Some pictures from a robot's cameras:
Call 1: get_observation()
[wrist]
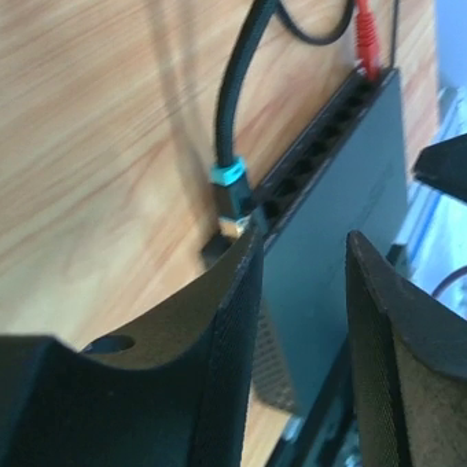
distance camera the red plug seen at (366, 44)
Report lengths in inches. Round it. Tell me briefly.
11 inches from the camera.

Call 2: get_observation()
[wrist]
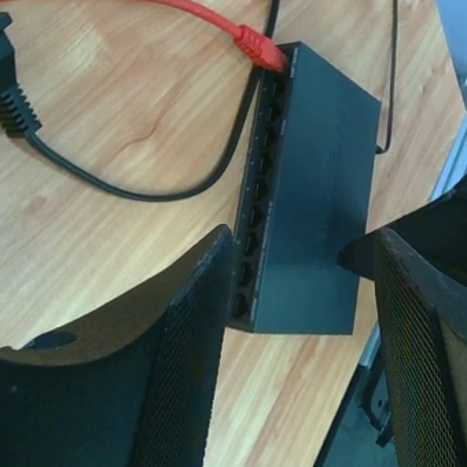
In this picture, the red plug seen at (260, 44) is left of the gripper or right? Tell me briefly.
I'm going with left.

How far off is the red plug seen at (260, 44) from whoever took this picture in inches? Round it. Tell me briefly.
I'd say 11 inches.

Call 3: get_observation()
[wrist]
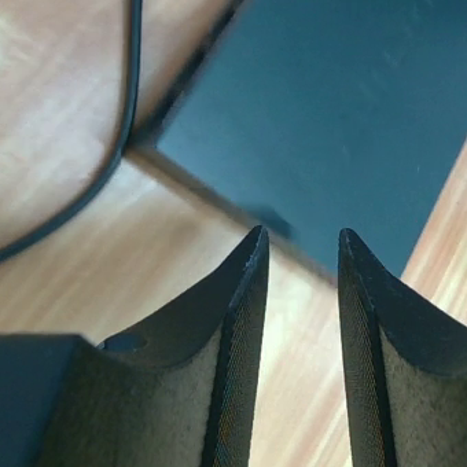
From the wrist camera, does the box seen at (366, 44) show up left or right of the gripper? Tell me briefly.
Should be right.

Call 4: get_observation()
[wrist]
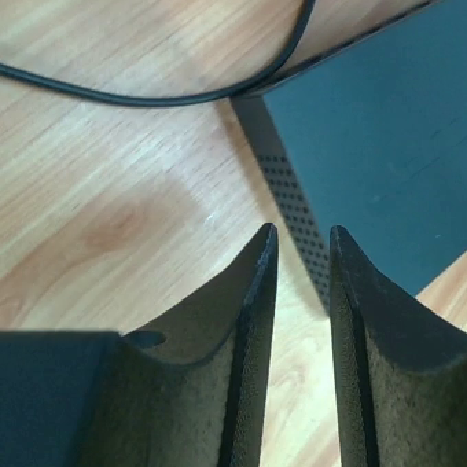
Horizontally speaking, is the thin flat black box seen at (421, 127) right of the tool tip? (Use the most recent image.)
Yes

